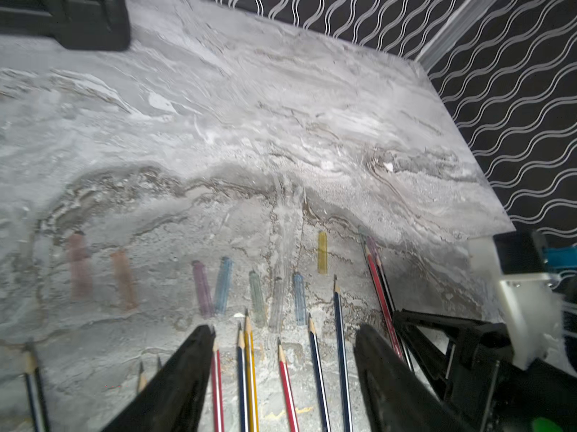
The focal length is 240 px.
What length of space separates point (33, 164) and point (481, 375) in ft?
1.30

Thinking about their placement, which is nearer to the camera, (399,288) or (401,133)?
(399,288)

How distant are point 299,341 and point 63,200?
24.3cm

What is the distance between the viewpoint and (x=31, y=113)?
21.7cm

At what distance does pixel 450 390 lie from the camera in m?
0.21

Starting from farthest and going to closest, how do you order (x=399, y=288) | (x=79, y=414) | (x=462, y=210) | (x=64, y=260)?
(x=462, y=210) → (x=399, y=288) → (x=64, y=260) → (x=79, y=414)

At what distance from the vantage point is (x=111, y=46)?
0.881 feet

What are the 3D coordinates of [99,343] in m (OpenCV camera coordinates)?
(-0.140, 0.089, 0.182)

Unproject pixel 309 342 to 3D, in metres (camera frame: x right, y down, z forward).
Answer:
(0.020, 0.117, 0.246)

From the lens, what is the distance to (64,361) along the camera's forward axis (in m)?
0.17

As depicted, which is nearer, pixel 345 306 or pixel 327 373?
pixel 327 373

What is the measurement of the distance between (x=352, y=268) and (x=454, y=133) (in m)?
0.46

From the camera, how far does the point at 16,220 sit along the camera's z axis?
187mm

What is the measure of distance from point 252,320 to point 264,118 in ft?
0.80

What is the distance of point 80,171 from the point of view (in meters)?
0.22

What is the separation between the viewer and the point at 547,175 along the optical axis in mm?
474

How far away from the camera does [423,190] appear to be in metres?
0.42

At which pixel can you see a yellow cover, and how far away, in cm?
(322, 252), 29.0 cm
